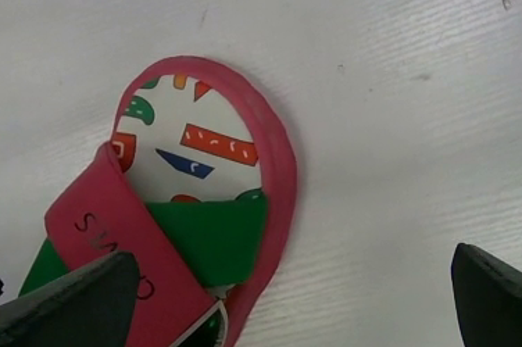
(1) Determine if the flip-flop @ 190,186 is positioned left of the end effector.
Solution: Yes
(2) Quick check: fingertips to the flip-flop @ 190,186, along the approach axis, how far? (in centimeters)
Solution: 10 cm
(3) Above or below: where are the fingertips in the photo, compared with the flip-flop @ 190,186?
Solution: Below
